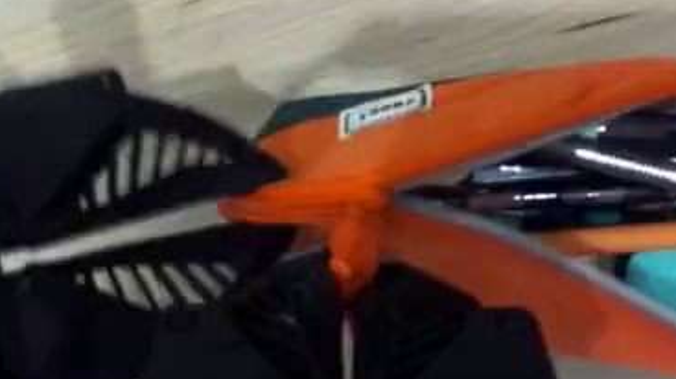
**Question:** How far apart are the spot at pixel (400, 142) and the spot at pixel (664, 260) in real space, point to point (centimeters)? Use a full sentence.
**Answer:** Measured in 3D, the distance from the spot at pixel (400, 142) to the spot at pixel (664, 260) is 11.0cm.

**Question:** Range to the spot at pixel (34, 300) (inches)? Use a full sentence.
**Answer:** The spot at pixel (34, 300) is at a depth of 7.1in.

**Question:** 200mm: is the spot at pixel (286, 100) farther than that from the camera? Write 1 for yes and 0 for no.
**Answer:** 1

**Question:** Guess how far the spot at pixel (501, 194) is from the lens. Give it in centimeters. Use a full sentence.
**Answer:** The spot at pixel (501, 194) lies at roughly 25.3cm from the camera.

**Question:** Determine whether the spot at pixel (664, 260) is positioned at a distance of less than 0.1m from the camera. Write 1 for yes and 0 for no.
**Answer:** 0

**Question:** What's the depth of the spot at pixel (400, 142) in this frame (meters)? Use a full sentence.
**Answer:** Looking through the camera, the spot at pixel (400, 142) is about 0.215m away.

